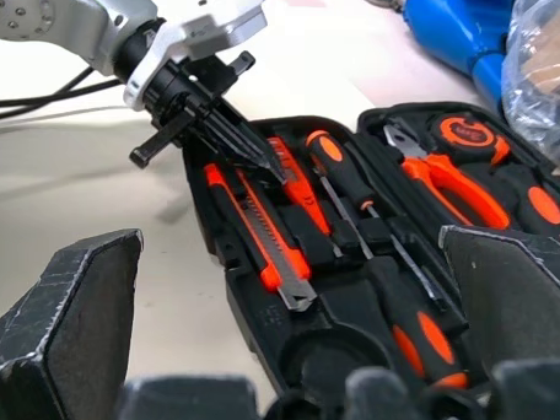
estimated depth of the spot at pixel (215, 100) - 31.6 centimeters
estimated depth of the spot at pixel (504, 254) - 8.0 centimeters
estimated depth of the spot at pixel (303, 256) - 30.3 centimeters
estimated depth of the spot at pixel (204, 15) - 28.2 centimeters
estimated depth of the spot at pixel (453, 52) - 53.7 centimeters
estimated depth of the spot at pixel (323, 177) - 35.9 centimeters
